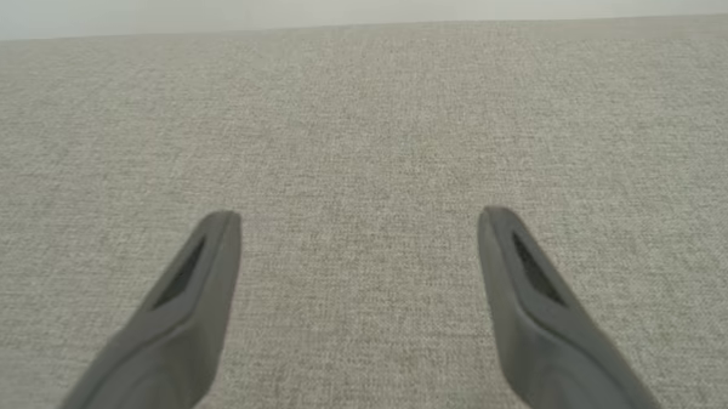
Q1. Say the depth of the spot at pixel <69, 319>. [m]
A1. roughly 0.168 meters

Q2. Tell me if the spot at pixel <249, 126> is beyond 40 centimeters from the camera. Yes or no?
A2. no

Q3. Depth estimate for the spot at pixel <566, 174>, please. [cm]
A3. roughly 20.4 centimeters

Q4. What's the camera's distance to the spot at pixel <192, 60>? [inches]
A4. roughly 12.2 inches

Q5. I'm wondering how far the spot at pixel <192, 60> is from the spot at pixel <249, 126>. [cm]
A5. roughly 9.0 centimeters

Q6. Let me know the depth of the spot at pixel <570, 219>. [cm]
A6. roughly 18.6 centimeters

